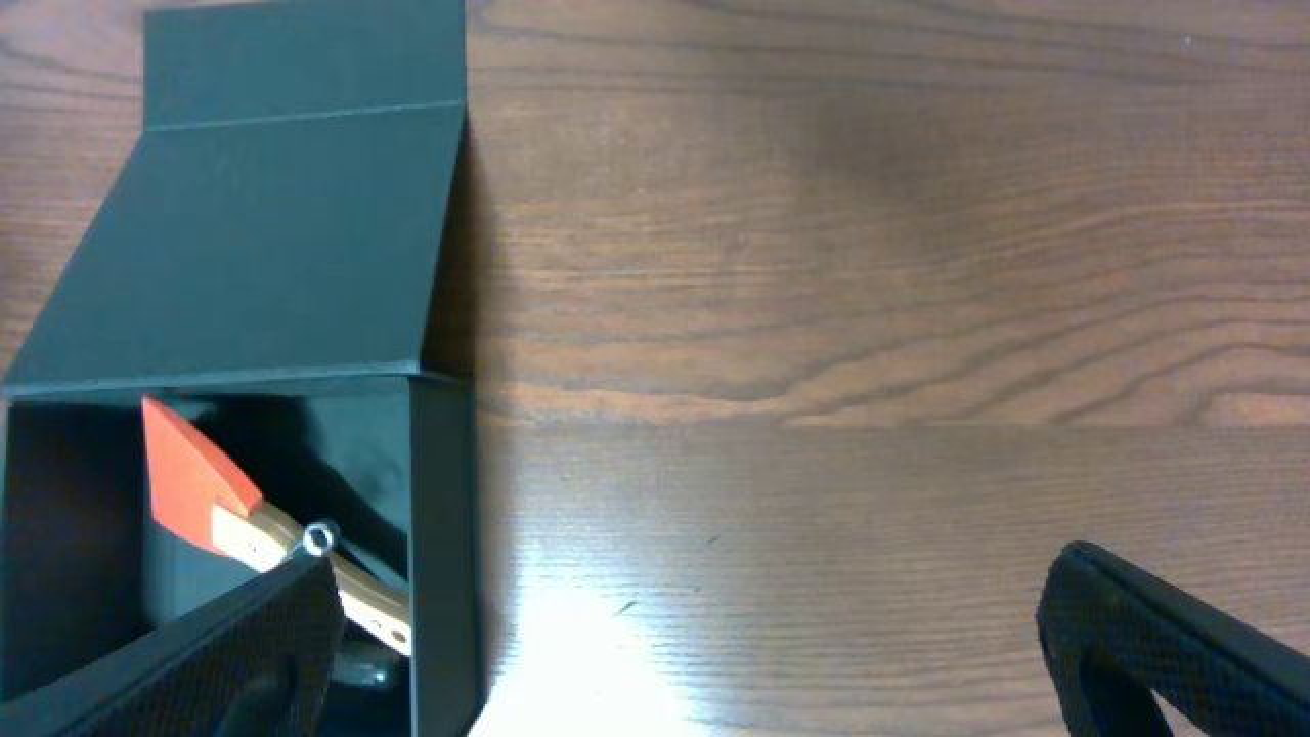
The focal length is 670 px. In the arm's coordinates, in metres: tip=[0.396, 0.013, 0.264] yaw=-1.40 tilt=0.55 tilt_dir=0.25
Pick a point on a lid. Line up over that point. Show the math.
Lid: pixel (252, 269)
Where the gripper would land: (674, 490)
Offset right in the picture ≈ -0.212 m
Offset up in the picture ≈ 0.111 m
Picture right, in the arm's axes = (cos(yaw), sin(yaw)) = (cos(-1.40), sin(-1.40)) = (0.170, -0.985)
Picture up, in the arm's axes = (-sin(yaw), cos(yaw)) = (0.985, 0.170)
Move = offset right × picture right + offset up × picture up = -0.212 × (0.170, -0.985) + 0.111 × (0.985, 0.170) = (0.073, 0.228) m
Goal = tip + move = (0.396, 0.013) + (0.073, 0.228) = (0.469, 0.241) m
Length of the move = √(0.073² + 0.228²) = 0.239 m
Lined up before the move (within 0.02 m)? 0.239 ≥ 0.02, so no
